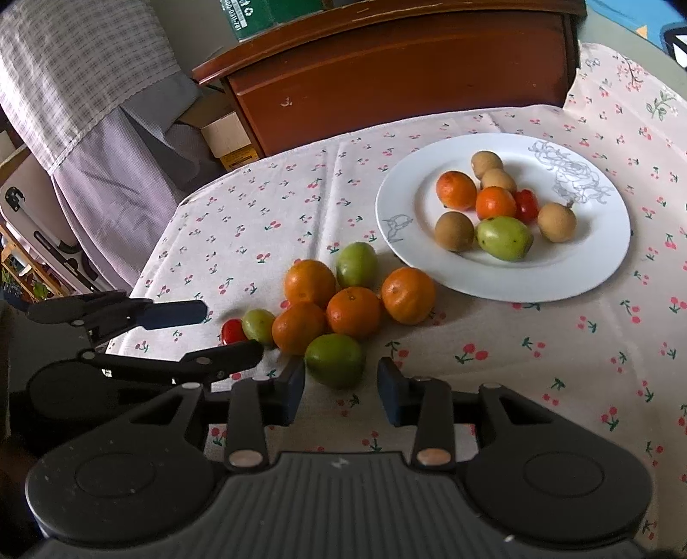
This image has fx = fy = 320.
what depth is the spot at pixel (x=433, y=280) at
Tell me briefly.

Roughly 0.185 m from the viewpoint.

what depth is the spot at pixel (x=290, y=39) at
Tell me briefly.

Roughly 0.272 m from the viewpoint.

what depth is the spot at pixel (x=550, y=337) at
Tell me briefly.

Roughly 0.148 m from the viewpoint.

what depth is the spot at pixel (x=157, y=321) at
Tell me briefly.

Roughly 0.198 m from the viewpoint.

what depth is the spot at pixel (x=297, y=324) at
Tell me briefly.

Roughly 0.181 m from the viewpoint.

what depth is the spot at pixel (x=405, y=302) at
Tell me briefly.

Roughly 0.171 m from the viewpoint.

